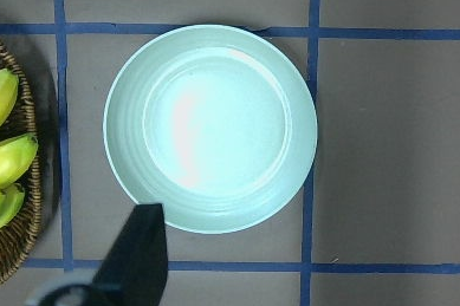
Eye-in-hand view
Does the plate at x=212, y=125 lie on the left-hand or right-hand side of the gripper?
Left.
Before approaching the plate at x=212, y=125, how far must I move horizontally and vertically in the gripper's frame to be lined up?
9.5cm to the left, 8.0cm down.
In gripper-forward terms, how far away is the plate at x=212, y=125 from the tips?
35.7cm.
